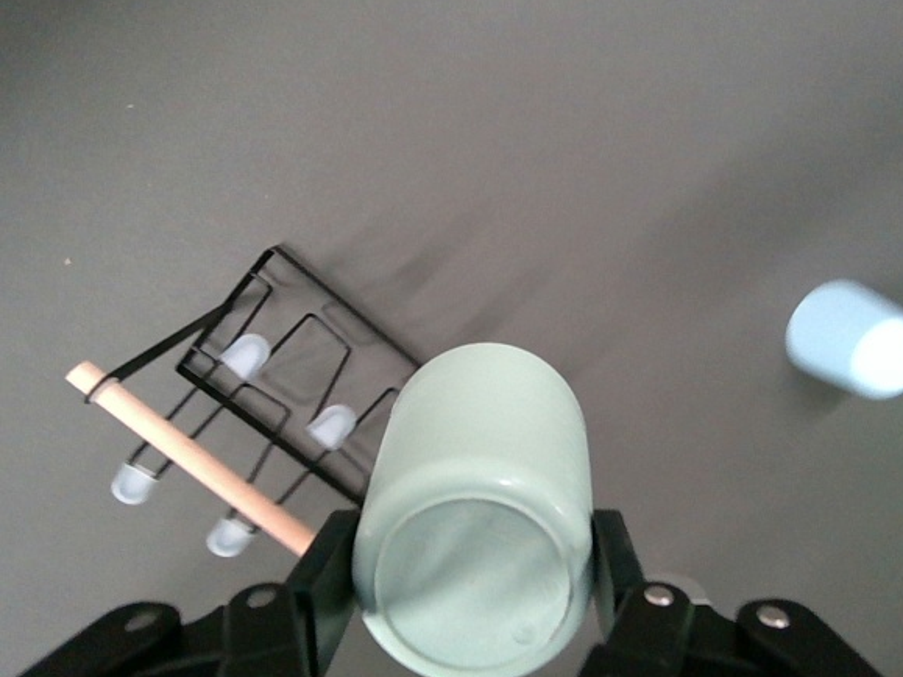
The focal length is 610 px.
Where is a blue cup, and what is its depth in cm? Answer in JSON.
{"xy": [858, 340], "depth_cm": 42.6}
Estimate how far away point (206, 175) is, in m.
0.444
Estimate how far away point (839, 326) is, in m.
0.445
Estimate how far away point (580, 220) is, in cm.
46.9
